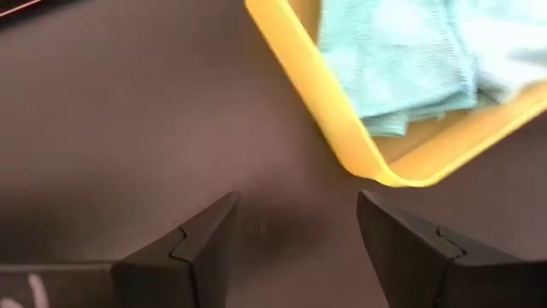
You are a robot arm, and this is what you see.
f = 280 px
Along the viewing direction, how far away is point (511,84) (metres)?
It's roughly 0.186 metres from the lens.
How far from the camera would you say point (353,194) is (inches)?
It's 7.8 inches away.
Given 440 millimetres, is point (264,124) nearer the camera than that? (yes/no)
yes
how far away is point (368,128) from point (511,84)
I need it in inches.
approx 4.0 inches
